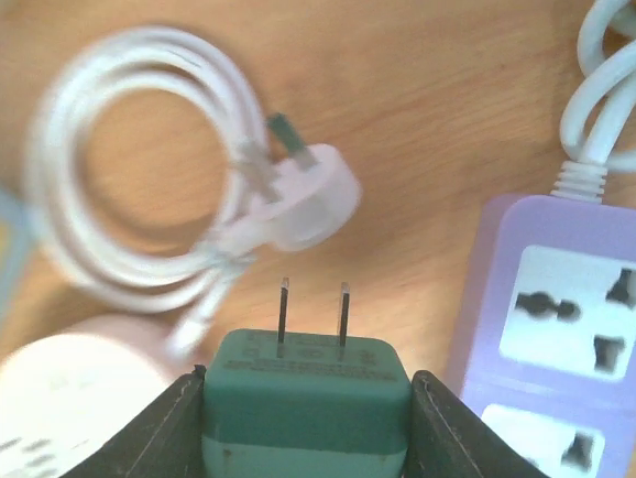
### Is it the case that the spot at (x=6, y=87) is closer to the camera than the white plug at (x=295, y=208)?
nope

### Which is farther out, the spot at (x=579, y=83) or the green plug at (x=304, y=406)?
spot at (x=579, y=83)

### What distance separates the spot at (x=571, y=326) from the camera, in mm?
124

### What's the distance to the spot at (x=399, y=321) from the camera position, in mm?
162

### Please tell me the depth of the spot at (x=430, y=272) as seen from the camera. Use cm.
15.9

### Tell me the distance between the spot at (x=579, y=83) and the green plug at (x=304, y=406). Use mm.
137

